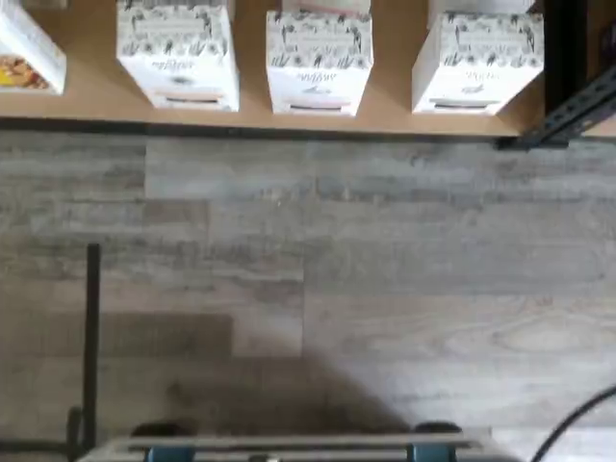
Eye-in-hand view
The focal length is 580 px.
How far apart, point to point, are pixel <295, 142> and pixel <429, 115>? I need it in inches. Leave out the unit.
8.3
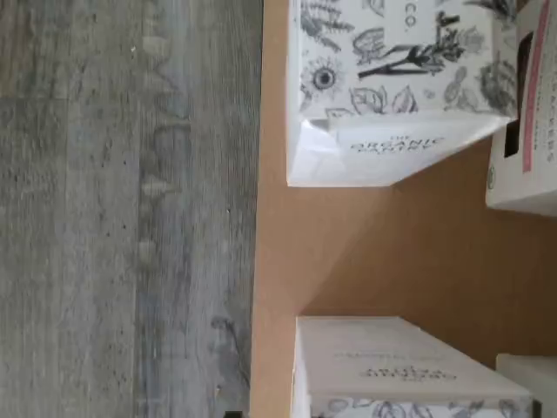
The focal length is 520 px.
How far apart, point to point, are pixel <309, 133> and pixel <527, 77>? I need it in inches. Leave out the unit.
7.0
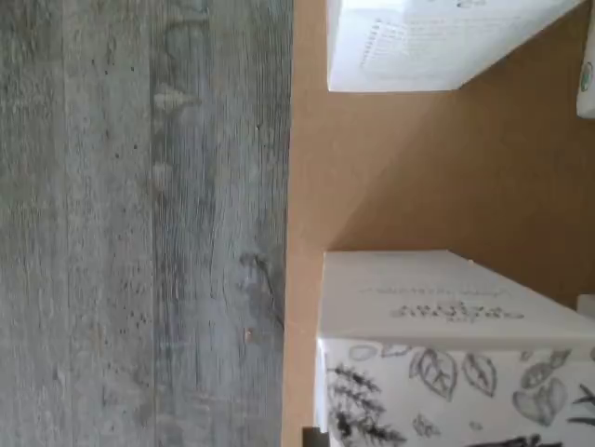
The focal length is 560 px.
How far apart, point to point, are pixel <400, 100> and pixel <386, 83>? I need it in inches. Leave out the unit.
1.2
